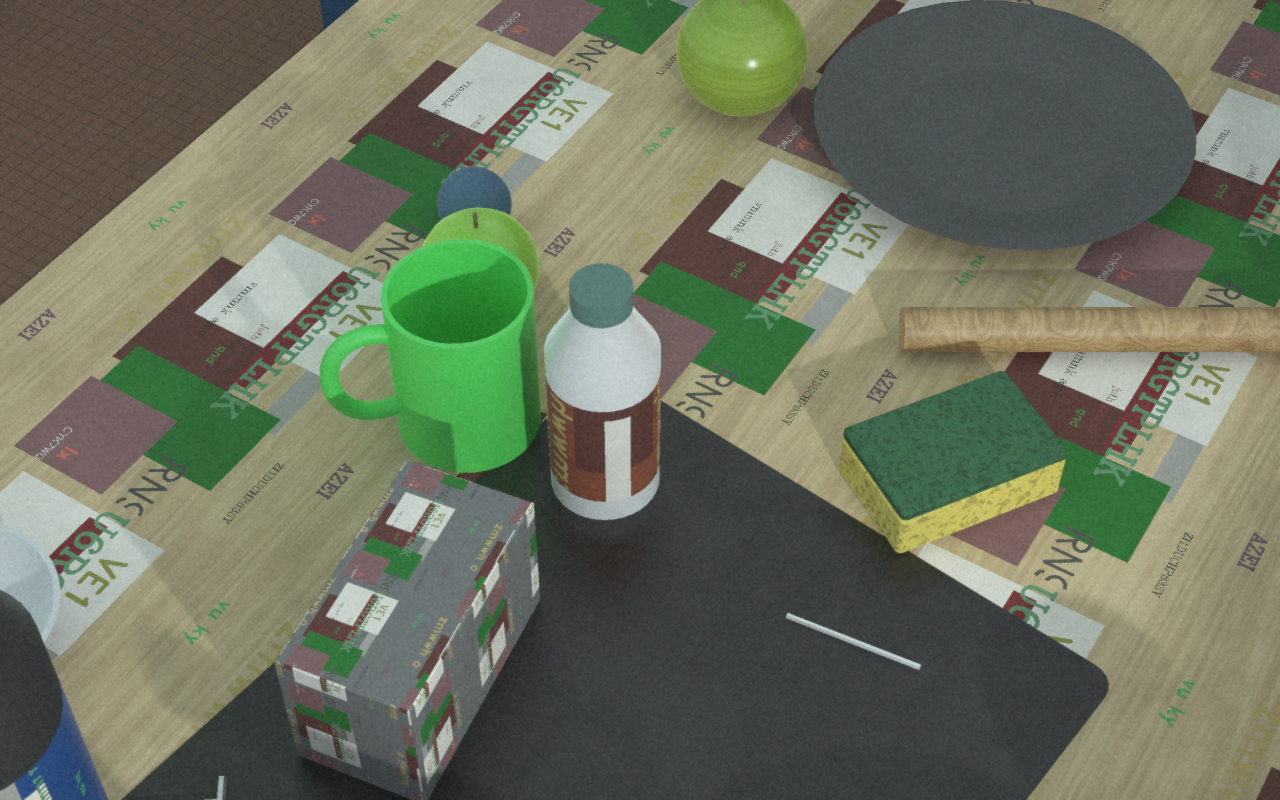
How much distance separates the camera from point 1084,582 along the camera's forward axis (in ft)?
3.18

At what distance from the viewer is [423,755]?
0.86 meters

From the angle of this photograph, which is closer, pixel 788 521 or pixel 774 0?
pixel 788 521

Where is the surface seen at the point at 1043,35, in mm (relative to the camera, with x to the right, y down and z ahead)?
(256, -231, 1232)

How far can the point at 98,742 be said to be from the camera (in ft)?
2.98

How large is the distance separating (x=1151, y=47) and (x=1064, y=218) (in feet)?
0.62

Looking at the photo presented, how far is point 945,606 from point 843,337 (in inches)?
7.32

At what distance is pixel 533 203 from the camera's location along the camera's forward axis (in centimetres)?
115.1

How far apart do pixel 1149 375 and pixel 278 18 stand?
192.7 cm

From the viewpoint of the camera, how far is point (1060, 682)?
92.9 centimetres

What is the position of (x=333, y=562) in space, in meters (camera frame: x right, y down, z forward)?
(-0.154, 0.082, 0.977)

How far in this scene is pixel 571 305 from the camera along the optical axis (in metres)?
0.91

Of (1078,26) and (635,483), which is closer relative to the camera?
(635,483)

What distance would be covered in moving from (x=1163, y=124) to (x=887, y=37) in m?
0.18

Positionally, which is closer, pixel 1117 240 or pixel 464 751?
pixel 464 751

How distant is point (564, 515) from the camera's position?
3.268 feet

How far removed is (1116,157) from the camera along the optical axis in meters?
1.17
